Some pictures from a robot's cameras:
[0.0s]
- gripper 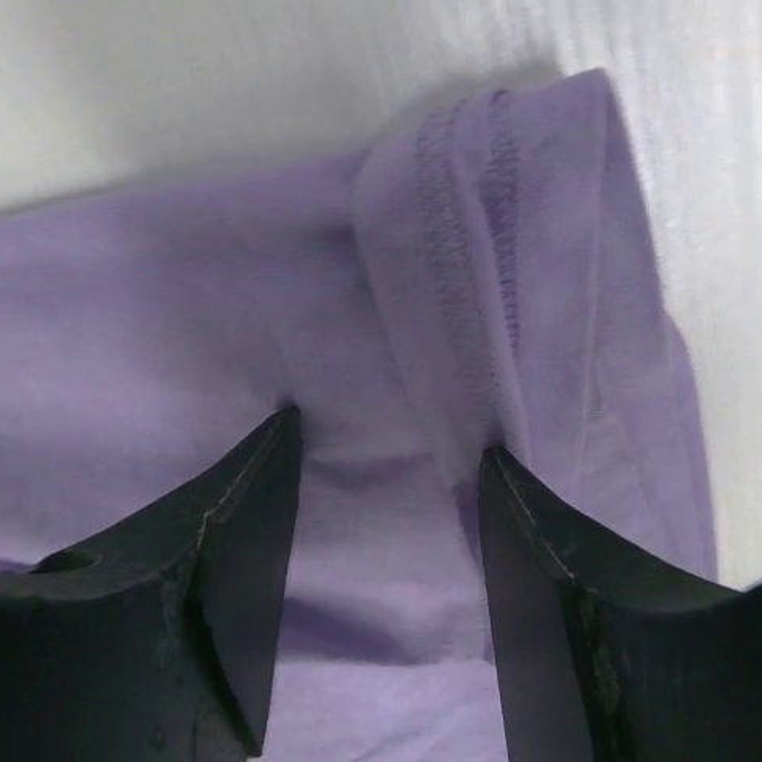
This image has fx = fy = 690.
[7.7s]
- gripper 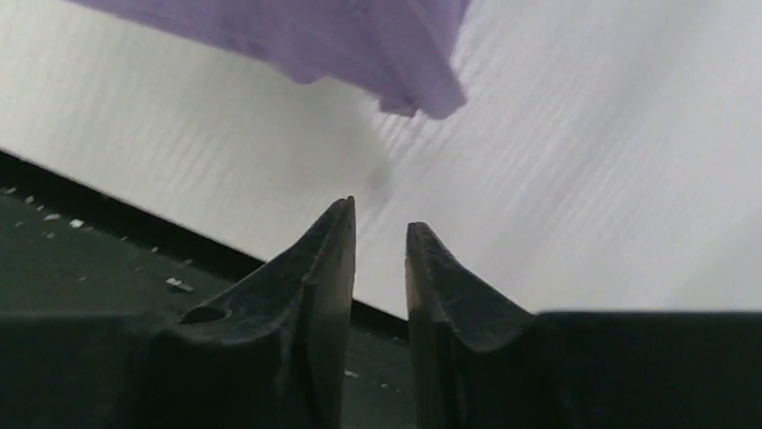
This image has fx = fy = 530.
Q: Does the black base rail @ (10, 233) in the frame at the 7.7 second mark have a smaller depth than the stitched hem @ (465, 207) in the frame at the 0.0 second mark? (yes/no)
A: no
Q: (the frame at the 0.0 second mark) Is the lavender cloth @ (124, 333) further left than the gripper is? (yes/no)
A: yes
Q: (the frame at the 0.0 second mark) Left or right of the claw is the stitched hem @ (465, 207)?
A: right
